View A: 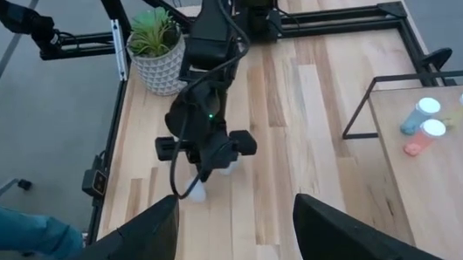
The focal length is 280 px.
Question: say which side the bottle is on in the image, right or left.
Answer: right

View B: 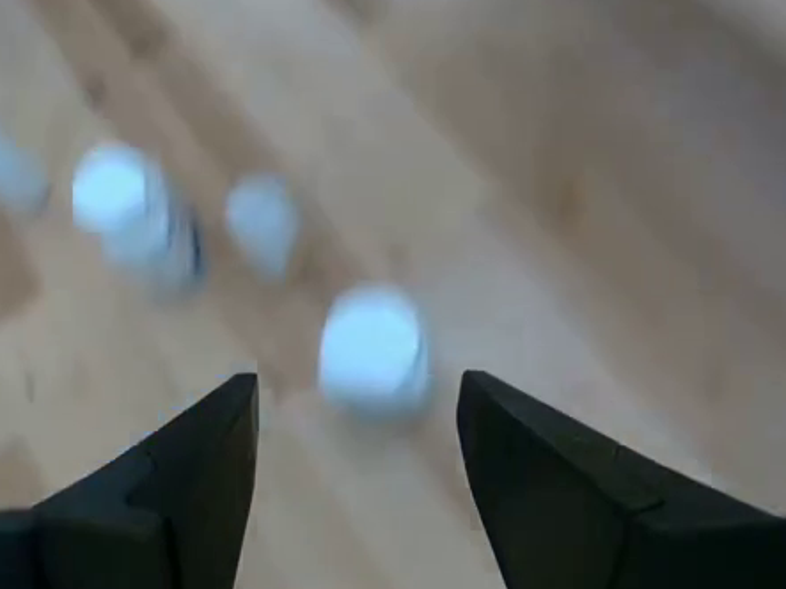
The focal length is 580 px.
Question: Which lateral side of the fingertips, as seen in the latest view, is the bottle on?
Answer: left

